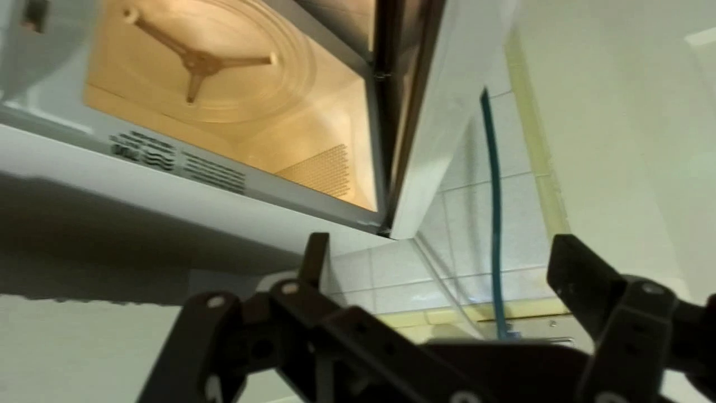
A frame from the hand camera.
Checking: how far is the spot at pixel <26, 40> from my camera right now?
20.9cm

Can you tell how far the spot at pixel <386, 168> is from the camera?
49.4cm

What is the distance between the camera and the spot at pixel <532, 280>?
46.2cm

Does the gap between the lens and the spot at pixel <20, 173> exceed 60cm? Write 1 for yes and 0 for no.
0

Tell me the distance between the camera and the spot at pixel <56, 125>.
22.0cm

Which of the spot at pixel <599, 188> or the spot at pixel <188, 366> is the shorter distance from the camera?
The spot at pixel <188, 366>

